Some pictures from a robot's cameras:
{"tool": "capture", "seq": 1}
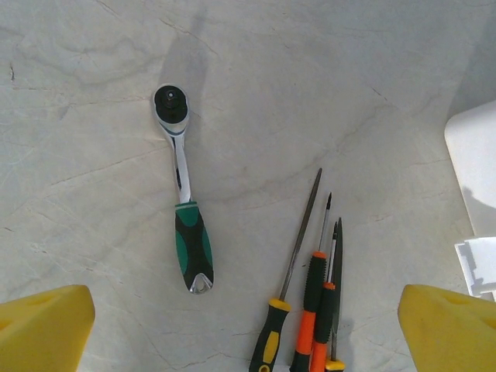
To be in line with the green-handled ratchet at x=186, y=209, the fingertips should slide 4.1cm left.
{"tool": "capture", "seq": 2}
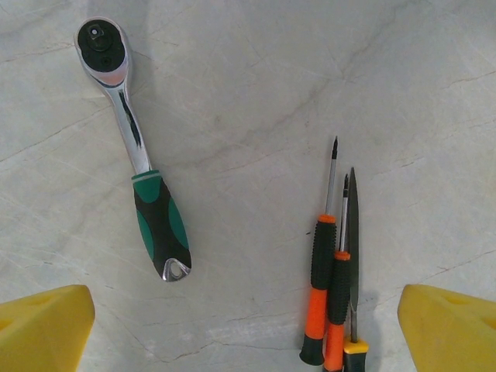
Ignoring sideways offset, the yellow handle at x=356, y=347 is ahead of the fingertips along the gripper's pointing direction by 6.3cm.
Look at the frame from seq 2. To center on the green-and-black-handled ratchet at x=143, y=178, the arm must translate left.
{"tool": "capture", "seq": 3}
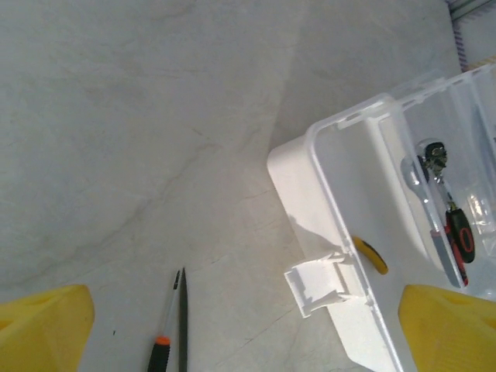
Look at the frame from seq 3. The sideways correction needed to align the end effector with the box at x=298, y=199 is 5.1cm right.
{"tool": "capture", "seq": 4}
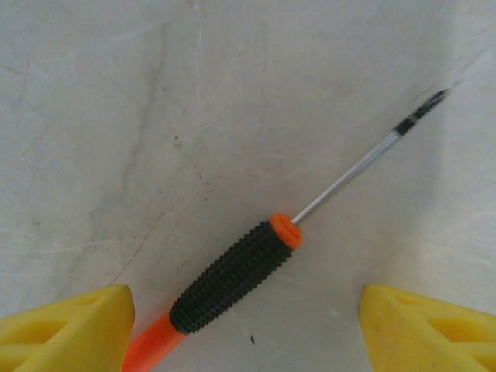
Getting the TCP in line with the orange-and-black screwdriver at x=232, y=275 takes 0.4cm left and 1.1cm up.
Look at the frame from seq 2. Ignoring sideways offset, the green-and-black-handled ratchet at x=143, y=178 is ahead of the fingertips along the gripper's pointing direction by 8.9cm.
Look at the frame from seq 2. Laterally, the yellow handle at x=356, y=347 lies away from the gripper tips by 7.3cm right.
